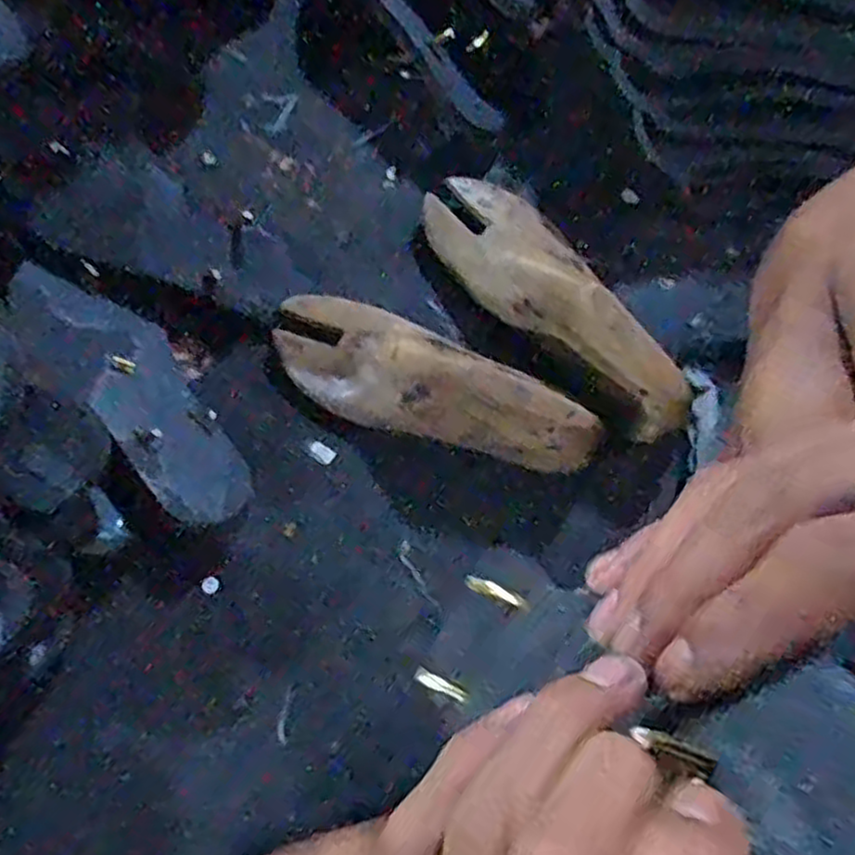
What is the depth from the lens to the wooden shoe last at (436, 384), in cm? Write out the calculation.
Edge pixels: (277, 327), (589, 461)
Real size across the view ~ 23.1 cm
Size in the image = sqrt((589 - 277)**2 + (461 - 327)**2) = 340 px
Focal length ~ 740 px
Distance from the camera = focal length * real size / size in the image = 740 * 23.1 / 340 = 50.3 cm
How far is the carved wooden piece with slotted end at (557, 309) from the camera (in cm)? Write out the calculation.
Edge pixels: (444, 180), (686, 422)
Real size across the view ~ 23.5 cm
Size in the image = sqrt((686 - 444)**2 + (422 - 180)**2) = 342 px
Distance from the camera = focal length * real size / size in the image = 740 * 23.5 / 342 = 50.8 cm
